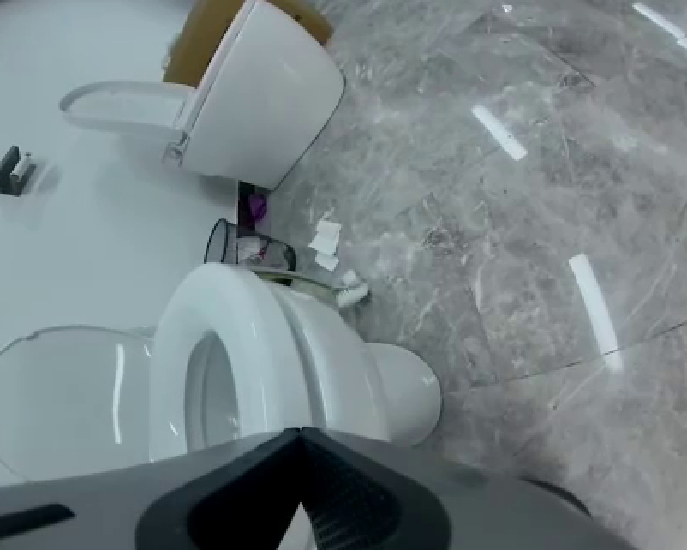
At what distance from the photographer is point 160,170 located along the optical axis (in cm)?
101.8

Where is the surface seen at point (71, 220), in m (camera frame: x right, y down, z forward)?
(-0.989, -0.247, 0.650)

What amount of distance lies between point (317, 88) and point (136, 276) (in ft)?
3.129

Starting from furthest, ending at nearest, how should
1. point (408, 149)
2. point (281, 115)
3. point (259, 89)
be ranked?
point (281, 115) → point (259, 89) → point (408, 149)

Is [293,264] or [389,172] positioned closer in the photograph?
[389,172]

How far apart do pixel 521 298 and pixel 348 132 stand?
0.733 metres

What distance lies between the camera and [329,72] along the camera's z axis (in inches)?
33.84

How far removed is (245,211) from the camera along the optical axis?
4.168 feet

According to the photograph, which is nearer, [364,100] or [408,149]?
[408,149]

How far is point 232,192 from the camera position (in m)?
1.270

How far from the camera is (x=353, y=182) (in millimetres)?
770

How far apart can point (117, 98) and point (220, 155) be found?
21.35 inches

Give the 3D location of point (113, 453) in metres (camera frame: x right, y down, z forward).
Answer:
(-0.436, 0.336, 0.305)

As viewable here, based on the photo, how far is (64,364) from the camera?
0.322 metres

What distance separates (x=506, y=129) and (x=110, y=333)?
913mm

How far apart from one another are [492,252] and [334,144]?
0.671m

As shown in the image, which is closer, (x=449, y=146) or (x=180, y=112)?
(x=449, y=146)

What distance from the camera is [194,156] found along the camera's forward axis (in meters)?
0.880

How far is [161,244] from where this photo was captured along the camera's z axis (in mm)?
886

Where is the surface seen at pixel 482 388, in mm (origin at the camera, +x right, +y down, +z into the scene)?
(248, 189, 407)

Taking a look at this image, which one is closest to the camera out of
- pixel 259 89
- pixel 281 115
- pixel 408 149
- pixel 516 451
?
pixel 516 451

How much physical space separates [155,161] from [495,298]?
142.5 cm

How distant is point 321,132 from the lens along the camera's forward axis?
3.186 ft
